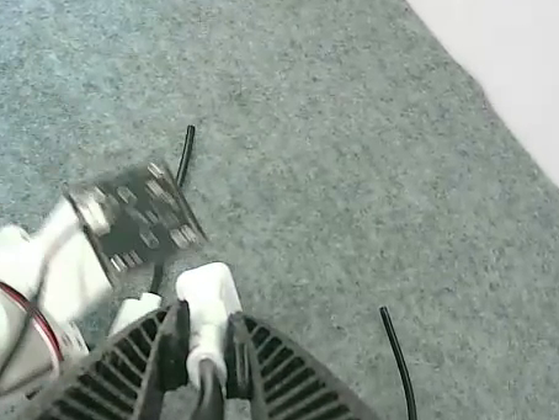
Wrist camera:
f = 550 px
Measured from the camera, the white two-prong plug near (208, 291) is 146mm away.
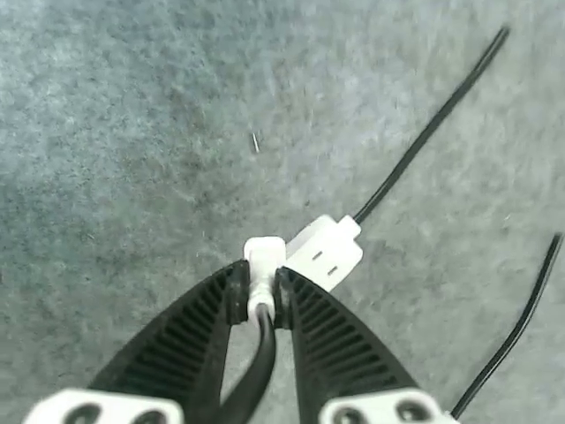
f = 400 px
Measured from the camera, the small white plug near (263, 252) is 148mm away.
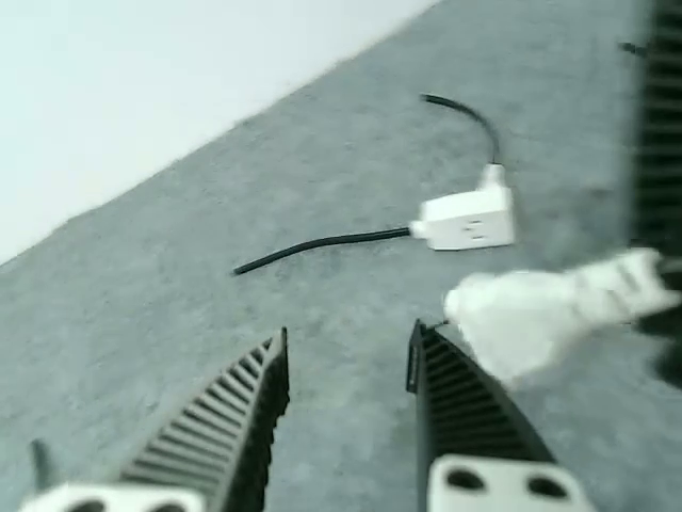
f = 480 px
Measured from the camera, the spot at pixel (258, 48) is 452mm away.
